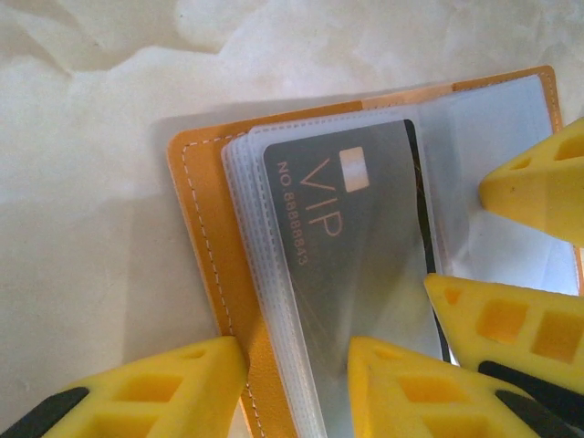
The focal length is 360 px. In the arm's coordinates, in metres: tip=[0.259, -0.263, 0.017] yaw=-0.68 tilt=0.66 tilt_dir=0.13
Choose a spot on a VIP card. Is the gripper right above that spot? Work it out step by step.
VIP card: pixel (355, 255)
Spot straight below the gripper: (289, 353)
Offset right in the image ≈ 0.015 m
Offset up in the image ≈ 0.025 m
Image right, in the arm's axes = (cos(yaw), sin(yaw)) = (cos(-0.68), sin(-0.68)) = (0.778, -0.629)
Image up, in the arm's axes = (-sin(yaw), cos(yaw)) = (0.629, 0.778)
Move = offset right * image right + offset up * image up = 0.015 * (0.778, -0.629) + 0.025 * (0.629, 0.778) = (0.027, 0.010) m
Target = tip + move = (0.259, -0.263) + (0.027, 0.010) = (0.286, -0.253) m
Distance to move = sqrt(0.027^2 + 0.010^2) = 0.029 m
Lined up (within 0.02 m)? 0.029 >= 0.02, so no
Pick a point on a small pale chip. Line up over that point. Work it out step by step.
Small pale chip: pixel (354, 169)
Spot straight below the gripper: (289, 353)
Offset right in the image ≈ 0.015 m
Offset up in the image ≈ 0.048 m
Image right, in the arm's axes = (cos(yaw), sin(yaw)) = (cos(-0.68), sin(-0.68)) = (0.778, -0.629)
Image up, in the arm's axes = (-sin(yaw), cos(yaw)) = (0.629, 0.778)
Move = offset right * image right + offset up * image up = 0.015 * (0.778, -0.629) + 0.048 * (0.629, 0.778) = (0.042, 0.028) m
Target = tip + move = (0.259, -0.263) + (0.042, 0.028) = (0.301, -0.235) m
Distance to move = sqrt(0.042^2 + 0.028^2) = 0.050 m
Already lined up (within 0.02 m)? 0.050 >= 0.02, so no
